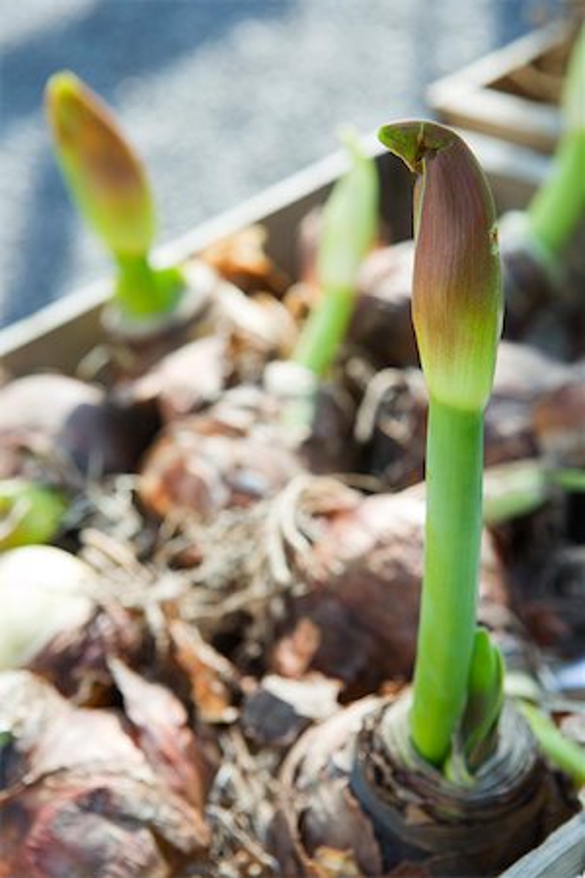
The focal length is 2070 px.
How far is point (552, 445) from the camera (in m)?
0.832
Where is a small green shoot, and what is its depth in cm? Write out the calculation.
Position in the image: (110, 196)
Opposite edges: (59, 73), (158, 317)
Span in pixels = √((158 − 59)² + (317 − 73)²) = 263 px
Actual span ≈ 11.2 cm
Depth = focal length × actual span ÷ span in pixels = 2070 × 11.2 ÷ 263 = 88.2 cm
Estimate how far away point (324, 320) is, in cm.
90.9
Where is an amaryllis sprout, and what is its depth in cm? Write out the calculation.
Position in the image: (451, 408)
Opposite edges: (439, 765), (451, 133)
Span in pixels = √((451 − 439)² + (765 − 133)²) = 632 px
Actual span ≈ 17.2 cm
Depth = focal length × actual span ÷ span in pixels = 2070 × 17.2 ÷ 632 = 56.3 cm
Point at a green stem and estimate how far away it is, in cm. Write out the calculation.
Position in the image: (449, 578)
Opposite edges: (437, 761), (461, 410)
Span in pixels = √((461 − 437)² + (761 − 410)²) = 352 px
Actual span ≈ 10.3 cm
Depth = focal length × actual span ÷ span in pixels = 2070 × 10.3 ÷ 352 = 60.6 cm
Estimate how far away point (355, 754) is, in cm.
67.5
